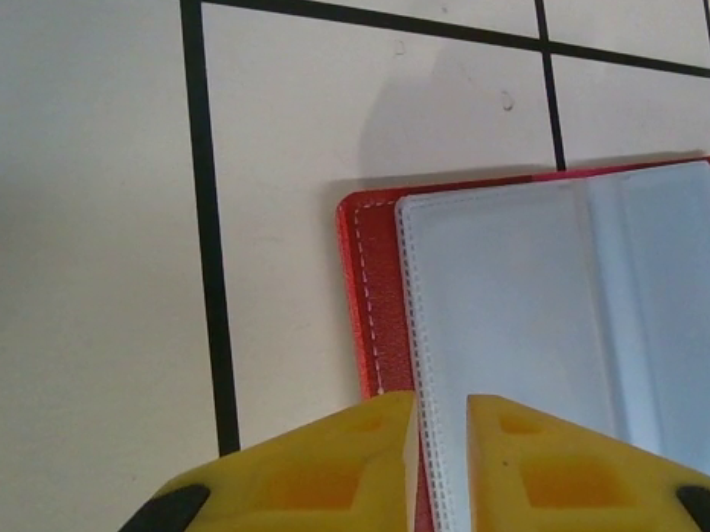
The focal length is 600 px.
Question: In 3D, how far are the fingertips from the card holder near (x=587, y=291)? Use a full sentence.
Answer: The straight-line distance between the gripper tips and the card holder near (x=587, y=291) is 82 mm.

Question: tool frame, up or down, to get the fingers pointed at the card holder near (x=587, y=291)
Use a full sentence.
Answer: To aim directly at the card holder near (x=587, y=291), the end effector must shift, in its own frame, down.

